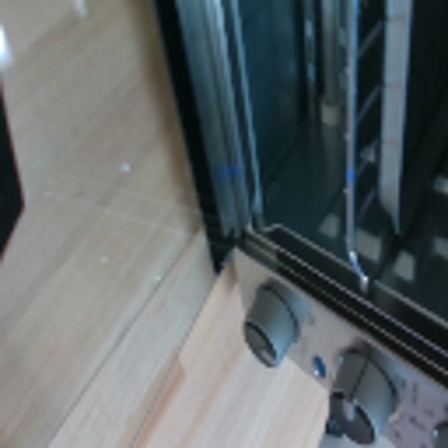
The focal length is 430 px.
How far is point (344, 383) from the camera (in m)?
0.250
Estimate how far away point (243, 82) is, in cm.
24.7
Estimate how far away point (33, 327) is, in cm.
20.6
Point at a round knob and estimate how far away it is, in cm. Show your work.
Pixel: (271, 320)
Edges: (250, 313), (294, 335)
Size in pixels = √((294 − 250)² + (335 − 313)²) = 49 px
Physical size ≈ 3.0 cm
Distance from the camera = focal length × physical size / size in pixels = 430 × 3.0 / 49 = 26.3 cm
